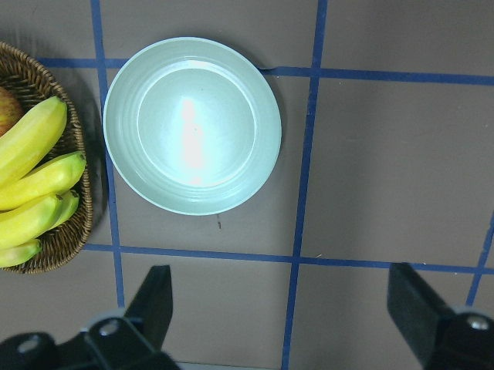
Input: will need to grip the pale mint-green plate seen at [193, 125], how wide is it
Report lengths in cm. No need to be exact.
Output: 20 cm
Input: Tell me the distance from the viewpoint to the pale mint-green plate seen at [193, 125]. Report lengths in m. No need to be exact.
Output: 0.41 m
